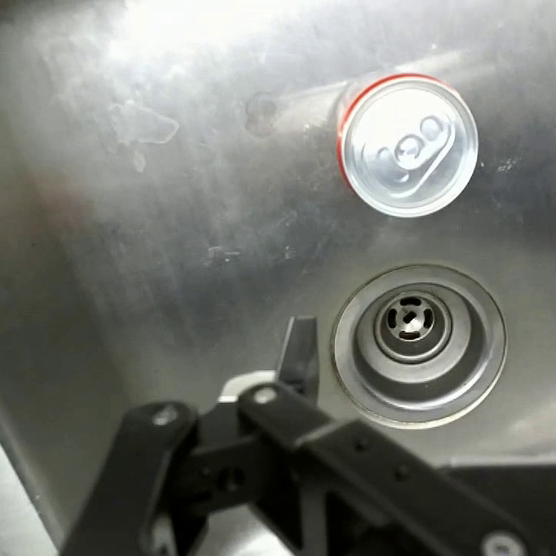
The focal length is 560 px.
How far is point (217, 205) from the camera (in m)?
0.329
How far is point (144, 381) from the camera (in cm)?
35.1
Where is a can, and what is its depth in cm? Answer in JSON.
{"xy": [407, 128], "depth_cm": 22.1}
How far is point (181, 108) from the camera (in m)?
0.310
